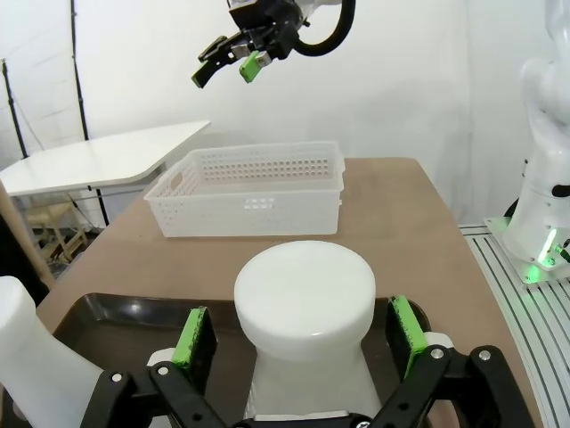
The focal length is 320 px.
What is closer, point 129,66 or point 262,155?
point 262,155

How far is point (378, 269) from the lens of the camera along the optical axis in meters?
0.37

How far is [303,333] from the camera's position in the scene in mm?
101

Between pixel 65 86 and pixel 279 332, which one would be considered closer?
pixel 279 332

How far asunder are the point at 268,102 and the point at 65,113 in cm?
143.2

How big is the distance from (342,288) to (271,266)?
3.3cm

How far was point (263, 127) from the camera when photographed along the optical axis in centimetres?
141.6

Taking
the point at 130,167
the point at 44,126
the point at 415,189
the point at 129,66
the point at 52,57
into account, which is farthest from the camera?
the point at 44,126

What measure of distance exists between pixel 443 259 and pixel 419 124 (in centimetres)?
110.2

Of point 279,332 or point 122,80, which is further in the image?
point 122,80

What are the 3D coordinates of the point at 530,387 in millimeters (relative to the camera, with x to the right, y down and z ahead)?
(222, 152, 200)

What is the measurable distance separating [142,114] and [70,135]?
770mm

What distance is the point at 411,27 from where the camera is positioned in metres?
1.09

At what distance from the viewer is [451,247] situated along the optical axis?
38.7 cm

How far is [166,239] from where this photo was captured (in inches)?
18.75

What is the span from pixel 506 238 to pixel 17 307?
2.561 feet

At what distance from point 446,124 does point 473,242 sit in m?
0.84

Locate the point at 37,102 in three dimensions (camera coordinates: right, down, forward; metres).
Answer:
(-1.742, -0.820, 1.694)

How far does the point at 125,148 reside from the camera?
1051 millimetres

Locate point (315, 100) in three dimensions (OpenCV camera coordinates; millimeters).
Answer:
(132, -505, 1317)

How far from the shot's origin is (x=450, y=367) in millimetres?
89

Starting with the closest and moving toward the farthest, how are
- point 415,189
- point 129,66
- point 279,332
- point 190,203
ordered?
1. point 279,332
2. point 190,203
3. point 415,189
4. point 129,66

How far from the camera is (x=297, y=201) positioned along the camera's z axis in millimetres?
415
